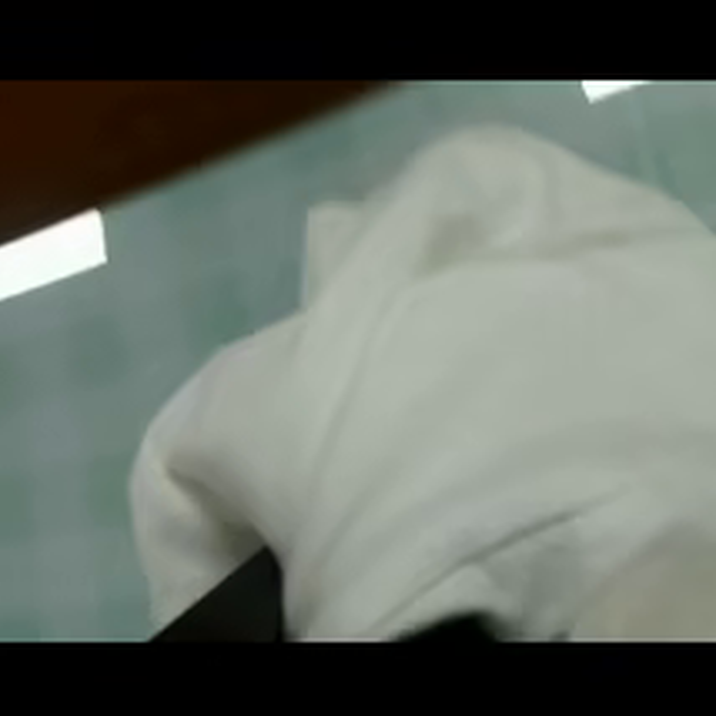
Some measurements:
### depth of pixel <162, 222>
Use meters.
0.452 m, roughly.

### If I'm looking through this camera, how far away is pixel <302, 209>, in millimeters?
426 mm, roughly.

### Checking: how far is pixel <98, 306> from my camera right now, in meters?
I'd say 0.460 m.

